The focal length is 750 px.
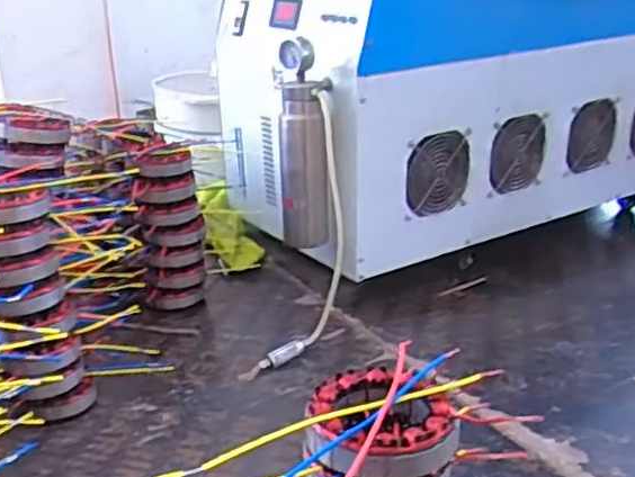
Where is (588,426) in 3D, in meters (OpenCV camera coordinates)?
(0.274, 0.192, 0.772)

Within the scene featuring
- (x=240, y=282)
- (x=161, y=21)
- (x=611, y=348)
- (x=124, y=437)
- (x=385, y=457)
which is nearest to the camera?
(x=385, y=457)

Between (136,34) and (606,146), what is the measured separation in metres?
1.046

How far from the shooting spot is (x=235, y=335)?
98.5cm

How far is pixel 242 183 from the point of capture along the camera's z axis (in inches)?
47.07

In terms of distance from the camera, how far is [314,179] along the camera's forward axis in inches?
38.41

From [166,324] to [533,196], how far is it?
57.6 cm

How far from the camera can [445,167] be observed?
1.038 metres

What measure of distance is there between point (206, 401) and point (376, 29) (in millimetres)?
927

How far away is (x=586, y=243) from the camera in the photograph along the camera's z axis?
1220 mm

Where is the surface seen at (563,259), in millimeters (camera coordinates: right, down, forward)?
(372, 33, 1167)

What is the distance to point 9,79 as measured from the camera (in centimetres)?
147.4

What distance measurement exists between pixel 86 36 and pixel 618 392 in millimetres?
1146

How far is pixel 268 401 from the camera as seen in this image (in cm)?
83.4

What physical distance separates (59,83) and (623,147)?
3.353 feet

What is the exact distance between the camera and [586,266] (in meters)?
1.179

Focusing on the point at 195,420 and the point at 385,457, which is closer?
the point at 385,457

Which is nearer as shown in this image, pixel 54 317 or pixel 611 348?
pixel 54 317

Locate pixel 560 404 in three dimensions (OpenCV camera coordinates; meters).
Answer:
(0.257, 0.177, 0.809)

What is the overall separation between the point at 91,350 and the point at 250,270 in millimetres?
305

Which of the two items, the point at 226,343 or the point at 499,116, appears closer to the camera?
the point at 226,343

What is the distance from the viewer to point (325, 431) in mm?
418

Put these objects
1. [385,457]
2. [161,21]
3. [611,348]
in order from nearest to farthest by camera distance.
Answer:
1. [385,457]
2. [611,348]
3. [161,21]
